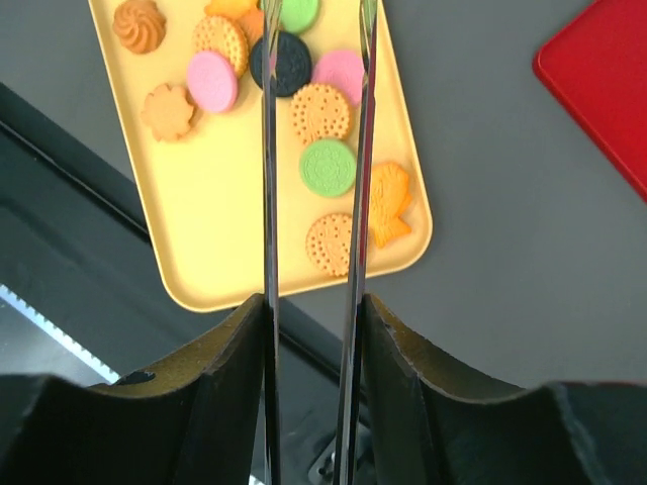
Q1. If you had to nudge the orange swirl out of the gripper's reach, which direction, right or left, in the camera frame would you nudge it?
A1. Left.

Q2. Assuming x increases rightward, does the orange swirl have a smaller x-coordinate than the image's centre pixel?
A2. Yes.

